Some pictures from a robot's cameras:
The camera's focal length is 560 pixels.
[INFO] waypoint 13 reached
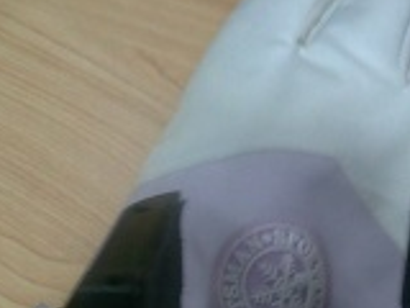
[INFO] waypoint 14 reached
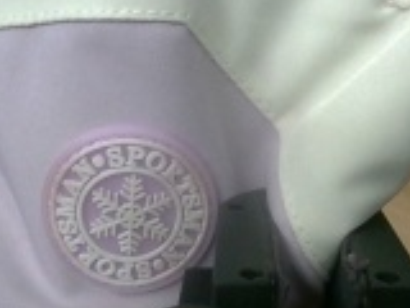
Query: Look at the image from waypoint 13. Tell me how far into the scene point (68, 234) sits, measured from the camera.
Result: 21.1 cm
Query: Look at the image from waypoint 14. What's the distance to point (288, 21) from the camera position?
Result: 8.4 cm
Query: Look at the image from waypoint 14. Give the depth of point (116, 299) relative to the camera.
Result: 9.3 cm
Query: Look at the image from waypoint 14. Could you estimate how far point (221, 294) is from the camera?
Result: 7.3 cm
